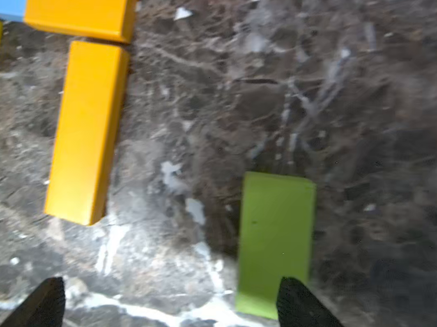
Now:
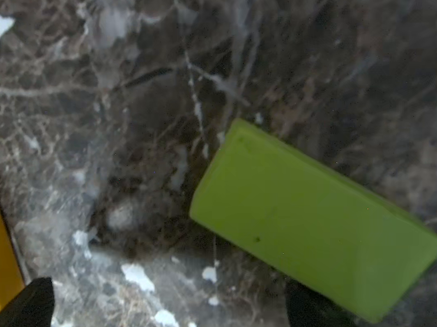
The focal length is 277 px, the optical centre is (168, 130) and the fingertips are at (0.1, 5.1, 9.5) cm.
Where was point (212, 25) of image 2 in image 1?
[314, 68]
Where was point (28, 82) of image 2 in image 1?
[181, 53]
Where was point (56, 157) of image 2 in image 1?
[176, 106]
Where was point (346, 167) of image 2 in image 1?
[367, 185]
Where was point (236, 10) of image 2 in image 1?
[332, 66]
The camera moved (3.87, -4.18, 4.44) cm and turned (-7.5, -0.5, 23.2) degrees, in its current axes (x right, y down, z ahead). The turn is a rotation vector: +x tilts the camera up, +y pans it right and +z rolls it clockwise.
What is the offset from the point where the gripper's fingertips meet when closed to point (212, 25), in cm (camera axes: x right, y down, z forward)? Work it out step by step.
Same point in image 1: (314, 68)
Lens distortion: small
With the camera's turn undone = (314, 68) rotated by (7.5, 0.5, -23.2) degrees = (279, -28)
Parallax in x = 279 − 212 = 67 px
Pixels from centre = 279 − 168 = 111 px
Depth = (focal length × move right − pixels from centre × move ahead) / parallax = (277 × 3.87 − 111 × 4.44) / 67 = (1071.99 − 492.84) / 67 = 579.15 / 67 = 8.6 cm
Right of the camera ≈ 1.4 cm
Down from the camera ≈ -3.1 cm
Offset = (right, down, depth) − fingertips = (1.4, -3.1, 8.6) − (0.1, 5.1, 9.5) = (1.3, -8.2, -0.9) cm
If I closed now, would that point be between the fingertips? no
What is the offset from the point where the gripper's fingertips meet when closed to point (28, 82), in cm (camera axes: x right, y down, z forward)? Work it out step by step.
Same point in image 1: (181, 53)
Lens distortion: small
With the camera's turn undone = (181, 53) rotated by (7.5, 0.5, -23.2) degrees = (144, 14)
Parallax in x = 144 − 28 = 116 px
Pixels from centre = 144 − 168 = -24 px
Depth = (focal length × move right − pixels from centre × move ahead) / parallax = (277 × 3.87 − (-24) × 4.44) / 116 = (1071.99 − (-106.56)) / 116 = 1178.55 / 116 = 10.2 cm
Right of the camera = (x − centre x) × depth / focal length = (28 − 168) × 10.2 / 277 = -5.2 cm
Down from the camera = (y − centre y) × depth / focal length = (82 − 130) × 10.2 / 277 = -1.8 cm
Offset = (right, down, depth) − fingertips = (-5.2, -1.8, 10.2) − (0.1, 5.1, 9.5) = (-5.3, -6.9, 0.7) cm
If I closed now, would that point be between the fingertips? no
